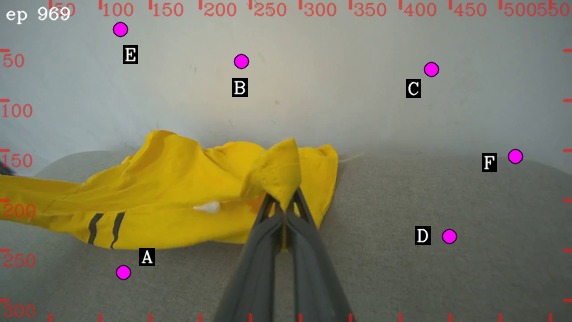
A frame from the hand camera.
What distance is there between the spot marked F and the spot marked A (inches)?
25.4
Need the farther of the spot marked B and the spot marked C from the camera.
spot marked B
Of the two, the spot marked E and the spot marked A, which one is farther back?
spot marked E
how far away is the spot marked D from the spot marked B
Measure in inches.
15.5
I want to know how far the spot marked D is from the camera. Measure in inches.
8.7
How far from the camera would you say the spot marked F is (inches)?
15.2
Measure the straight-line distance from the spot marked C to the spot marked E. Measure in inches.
21.7
